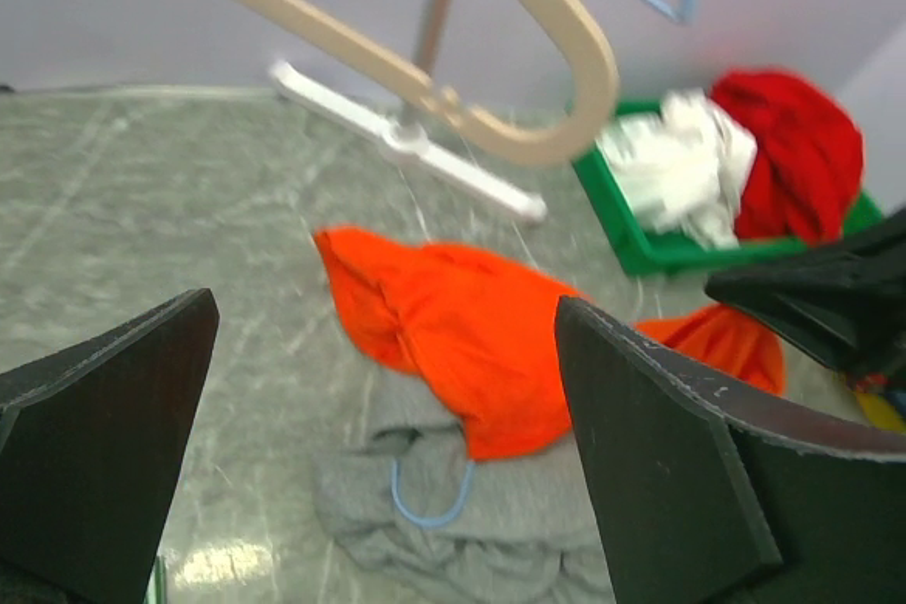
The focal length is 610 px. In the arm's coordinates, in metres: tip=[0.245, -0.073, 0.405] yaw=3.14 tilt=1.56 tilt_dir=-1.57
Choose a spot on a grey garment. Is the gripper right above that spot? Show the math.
Grey garment: pixel (522, 545)
Spot straight below the gripper: (293, 579)
Gap right in the picture ≈ 0.157 m
Gap up in the picture ≈ 0.017 m
Picture right, in the arm's axes = (cos(yaw), sin(yaw)) = (cos(3.14), sin(3.14)) = (-1.000, 0.002)
Picture up, in the arm's axes = (-sin(yaw), cos(yaw)) = (-0.002, -1.000)
Move = gap right × picture right + gap up × picture up = 0.157 × (-1.000, 0.002) + 0.017 × (-0.002, -1.000) = (-0.157, -0.017) m
Goal = tip + move = (0.245, -0.073) + (-0.157, -0.017) = (0.088, -0.090) m
Distance to move = √((-0.157)² + (-0.017)²) = 0.158 m
Lined up (within 0.02 m)? 0.158 ≥ 0.02, so no
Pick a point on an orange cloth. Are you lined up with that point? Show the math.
Orange cloth: pixel (457, 316)
Spot straight below the gripper: (293, 579)
Gap right in the picture ≈ 0.110 m
Gap up in the picture ≈ 0.192 m
Picture right, in the arm's axes = (cos(yaw), sin(yaw)) = (cos(3.14), sin(3.14)) = (-1.000, 0.002)
Picture up, in the arm's axes = (-sin(yaw), cos(yaw)) = (-0.002, -1.000)
Move = gap right × picture right + gap up × picture up = 0.110 × (-1.000, 0.002) + 0.192 × (-0.002, -1.000) = (-0.110, -0.192) m
Goal = tip + move = (0.245, -0.073) + (-0.110, -0.192) = (0.135, -0.265) m
Distance to move = √((-0.110)² + (-0.192)²) = 0.221 m
Lined up (within 0.02 m)? 0.221 ≥ 0.02, so no
